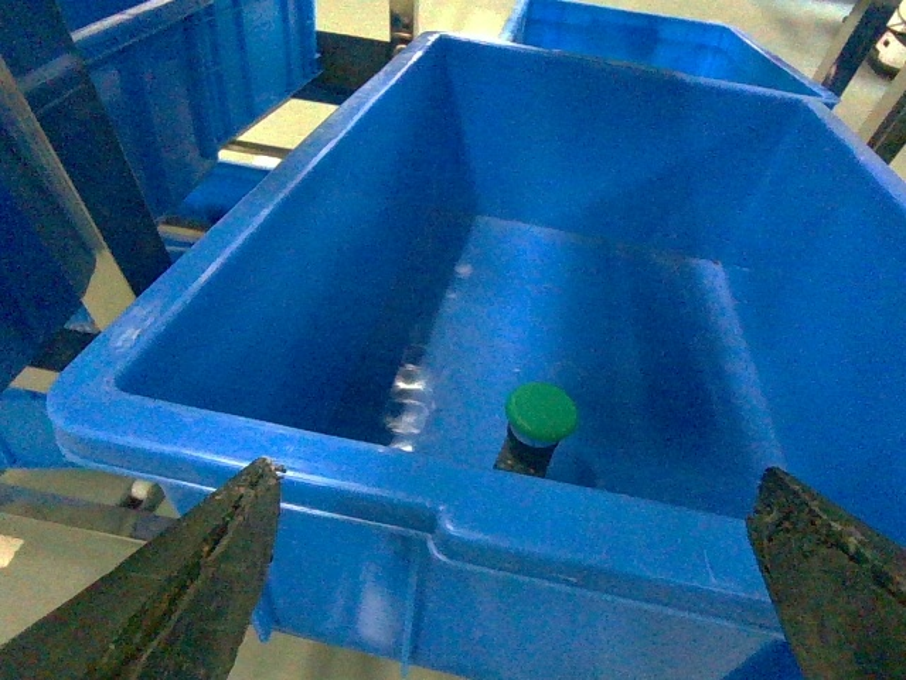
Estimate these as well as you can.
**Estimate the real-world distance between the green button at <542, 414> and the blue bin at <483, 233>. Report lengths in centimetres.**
32.9 cm

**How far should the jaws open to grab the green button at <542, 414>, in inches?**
1.5 in

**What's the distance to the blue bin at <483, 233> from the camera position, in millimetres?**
585 mm

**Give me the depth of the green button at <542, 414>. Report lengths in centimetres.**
29.5 cm

